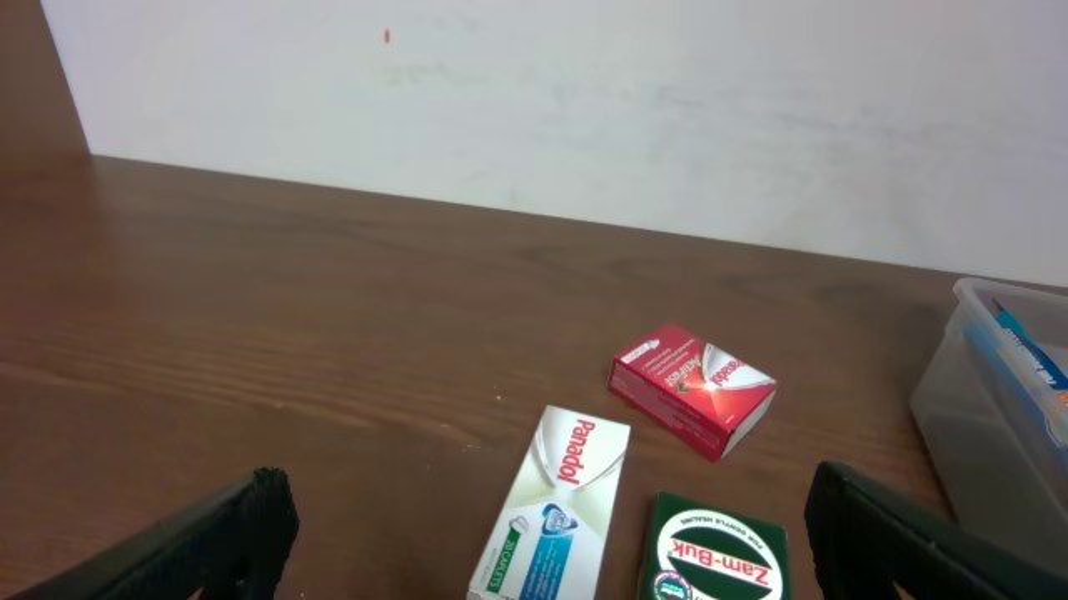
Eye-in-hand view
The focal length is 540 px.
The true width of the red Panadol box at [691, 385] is 88 millimetres.
